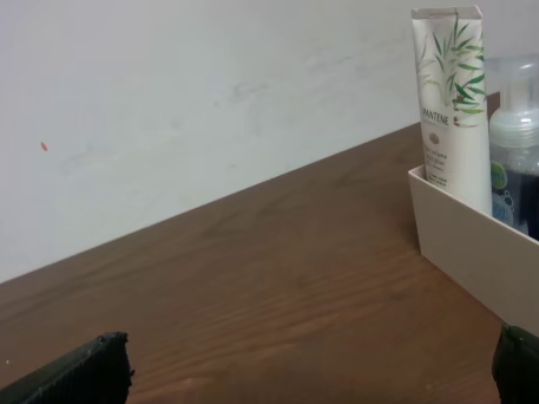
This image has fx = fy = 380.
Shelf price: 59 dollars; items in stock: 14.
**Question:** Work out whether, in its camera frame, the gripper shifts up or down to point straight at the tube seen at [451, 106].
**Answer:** up

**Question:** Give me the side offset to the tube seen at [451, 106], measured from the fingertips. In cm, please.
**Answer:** 9.9 right

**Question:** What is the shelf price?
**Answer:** The shelf price is 59 dollars.

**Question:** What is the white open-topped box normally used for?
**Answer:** Storing and organizing small items

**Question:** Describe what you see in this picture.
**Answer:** A white box holding a leaf-patterned Pantene tube and a clear pump bottle of dark liquid sits on a brown wooden surface against a white wall, with black gripper tips at the lower edges.

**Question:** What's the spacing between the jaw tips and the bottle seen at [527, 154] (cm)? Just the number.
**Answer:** 24.9

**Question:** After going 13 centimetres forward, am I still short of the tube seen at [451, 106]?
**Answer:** Yes.

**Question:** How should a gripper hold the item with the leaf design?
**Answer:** Grip it gently around its sides so the contents aren't squeezed out.

